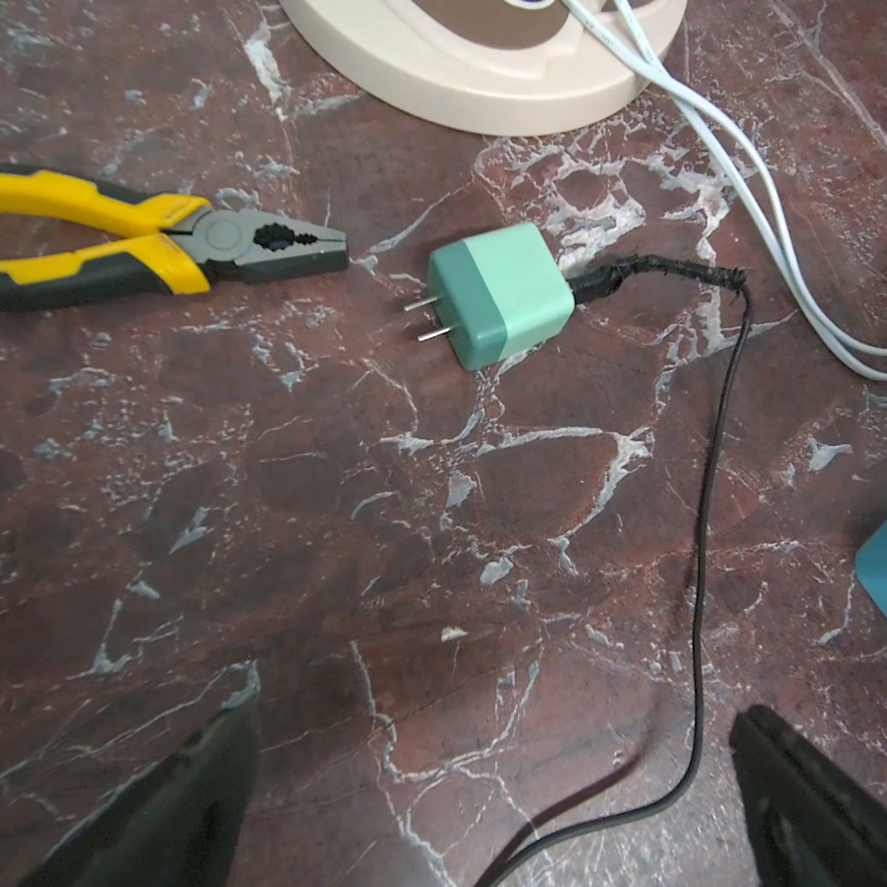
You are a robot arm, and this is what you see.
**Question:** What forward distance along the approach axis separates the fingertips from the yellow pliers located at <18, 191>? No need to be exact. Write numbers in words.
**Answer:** One hundred thirty-three millimetres

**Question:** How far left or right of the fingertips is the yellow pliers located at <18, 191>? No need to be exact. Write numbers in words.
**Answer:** One hundred sixty-eight millimetres left

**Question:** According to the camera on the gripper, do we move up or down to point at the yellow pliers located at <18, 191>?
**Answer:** Up

